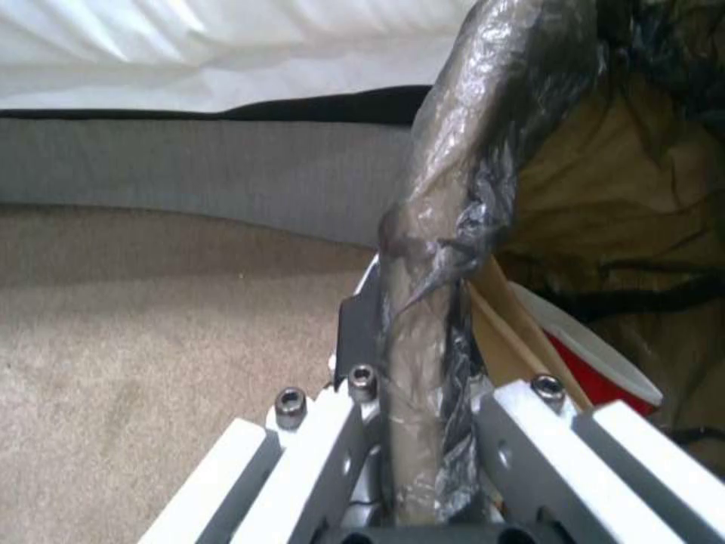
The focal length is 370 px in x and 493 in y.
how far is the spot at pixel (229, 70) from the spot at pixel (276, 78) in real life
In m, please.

0.035 meters or so.

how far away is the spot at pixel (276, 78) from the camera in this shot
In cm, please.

The camera is 29.6 centimeters from the spot at pixel (276, 78).

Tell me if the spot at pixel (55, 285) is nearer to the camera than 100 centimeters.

Yep

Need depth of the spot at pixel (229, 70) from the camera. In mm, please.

Estimated at 285 millimeters.

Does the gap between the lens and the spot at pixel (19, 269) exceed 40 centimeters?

Yep

